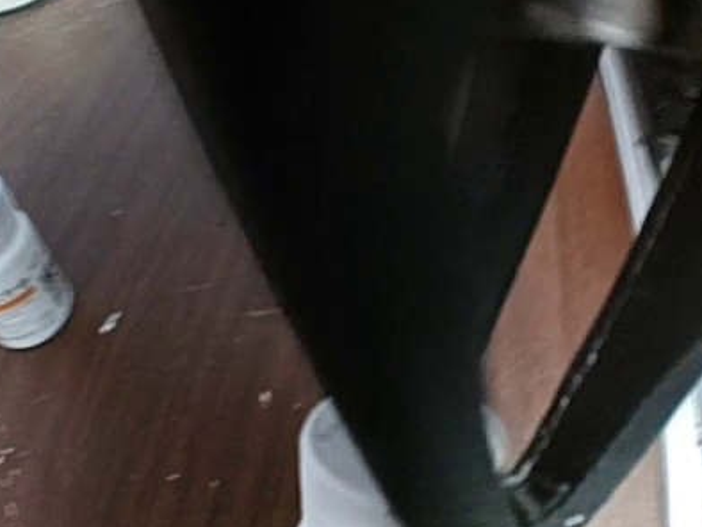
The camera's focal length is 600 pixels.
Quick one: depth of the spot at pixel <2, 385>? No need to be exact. The depth is 18 centimetres.
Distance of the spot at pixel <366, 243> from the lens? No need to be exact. 3 centimetres from the camera.
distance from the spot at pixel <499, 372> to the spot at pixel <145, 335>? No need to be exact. It comes to 12 centimetres.
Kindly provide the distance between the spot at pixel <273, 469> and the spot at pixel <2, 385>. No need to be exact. Roughly 10 centimetres in a straight line.
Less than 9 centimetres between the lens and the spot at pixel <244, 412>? No.
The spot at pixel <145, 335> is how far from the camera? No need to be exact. Approximately 19 centimetres.
